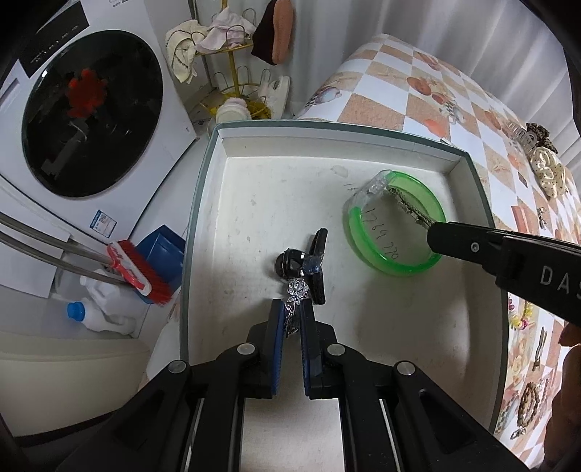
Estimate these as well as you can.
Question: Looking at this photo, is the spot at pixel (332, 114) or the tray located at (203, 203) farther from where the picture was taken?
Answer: the spot at pixel (332, 114)

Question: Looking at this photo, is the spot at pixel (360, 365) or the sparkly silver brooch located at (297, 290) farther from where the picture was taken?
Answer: the sparkly silver brooch located at (297, 290)

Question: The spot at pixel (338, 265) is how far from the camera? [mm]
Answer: about 141 mm

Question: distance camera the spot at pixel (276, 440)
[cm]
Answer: about 10.5 cm

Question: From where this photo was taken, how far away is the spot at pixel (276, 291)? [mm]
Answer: about 135 mm

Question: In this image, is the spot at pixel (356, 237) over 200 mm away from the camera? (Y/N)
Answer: N

